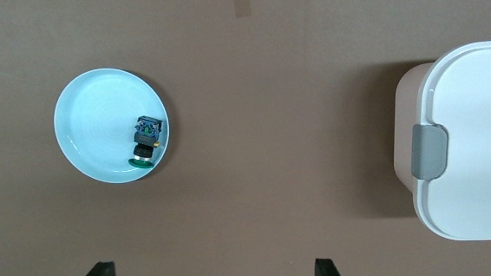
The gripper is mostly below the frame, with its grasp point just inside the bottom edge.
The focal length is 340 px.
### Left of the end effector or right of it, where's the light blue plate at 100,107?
left

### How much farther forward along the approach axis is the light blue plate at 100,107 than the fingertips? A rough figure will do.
0.38 meters

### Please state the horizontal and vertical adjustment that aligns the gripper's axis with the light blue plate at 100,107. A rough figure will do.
left: 0.21 meters, then up: 0.08 meters

